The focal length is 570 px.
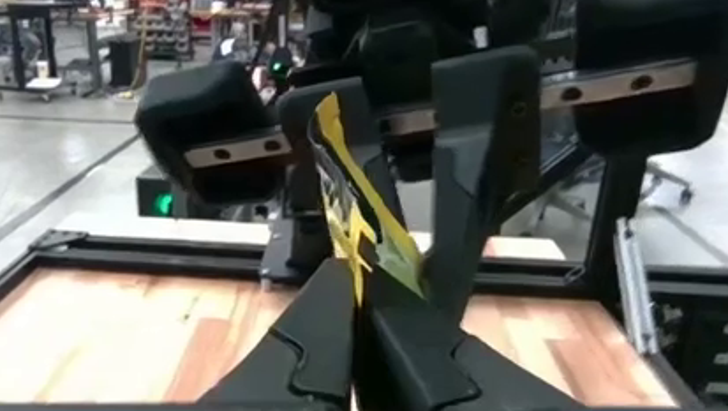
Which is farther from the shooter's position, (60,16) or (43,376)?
(60,16)

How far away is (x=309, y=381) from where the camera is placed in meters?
0.062

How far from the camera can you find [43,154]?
390.3 cm

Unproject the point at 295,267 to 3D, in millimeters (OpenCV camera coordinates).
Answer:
(-89, 78, 726)

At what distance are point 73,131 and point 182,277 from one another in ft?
14.374

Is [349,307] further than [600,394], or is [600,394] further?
[600,394]

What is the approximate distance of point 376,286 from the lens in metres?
0.093

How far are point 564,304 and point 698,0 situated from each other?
61.2 cm

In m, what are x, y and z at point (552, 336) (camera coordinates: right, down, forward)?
(0.208, 0.145, 0.664)

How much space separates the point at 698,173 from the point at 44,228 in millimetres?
4330

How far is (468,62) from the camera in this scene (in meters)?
0.170

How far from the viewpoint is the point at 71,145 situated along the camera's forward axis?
4.120 meters

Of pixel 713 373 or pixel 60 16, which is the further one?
pixel 60 16

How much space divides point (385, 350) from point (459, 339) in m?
0.010

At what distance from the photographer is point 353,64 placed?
192mm

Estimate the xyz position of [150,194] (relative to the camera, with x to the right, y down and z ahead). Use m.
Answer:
(-0.821, -0.040, 2.125)

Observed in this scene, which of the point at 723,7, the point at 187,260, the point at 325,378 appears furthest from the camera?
the point at 187,260

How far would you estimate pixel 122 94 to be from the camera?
537.4 centimetres

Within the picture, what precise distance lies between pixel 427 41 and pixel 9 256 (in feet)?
9.310

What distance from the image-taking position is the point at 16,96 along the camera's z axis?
513.3 centimetres

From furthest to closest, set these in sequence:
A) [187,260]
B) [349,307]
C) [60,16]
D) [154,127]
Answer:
[60,16] > [187,260] > [154,127] > [349,307]

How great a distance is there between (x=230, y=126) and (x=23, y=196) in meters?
3.514

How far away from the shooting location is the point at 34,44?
5.102m
